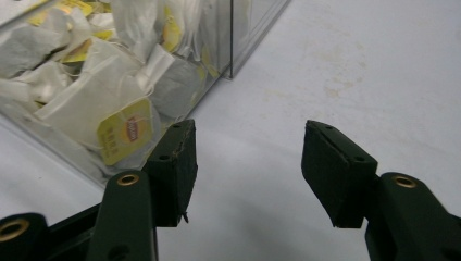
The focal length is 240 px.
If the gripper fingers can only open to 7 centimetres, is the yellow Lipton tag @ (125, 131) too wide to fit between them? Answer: no
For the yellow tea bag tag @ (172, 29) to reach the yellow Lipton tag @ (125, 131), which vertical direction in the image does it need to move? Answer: down
